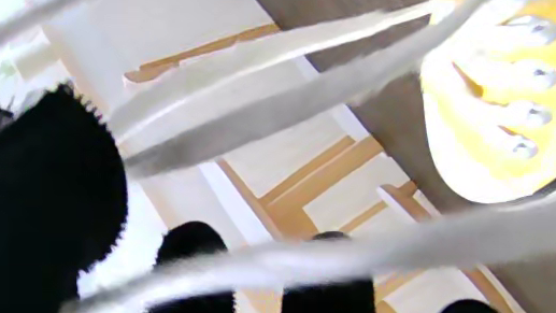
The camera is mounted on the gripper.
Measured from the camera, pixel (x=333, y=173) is 0.434 m away.
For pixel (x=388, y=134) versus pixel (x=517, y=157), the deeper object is pixel (x=388, y=134).
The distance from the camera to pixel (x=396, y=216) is 0.415 m.
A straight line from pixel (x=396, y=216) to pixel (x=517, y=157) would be 0.237 m long.
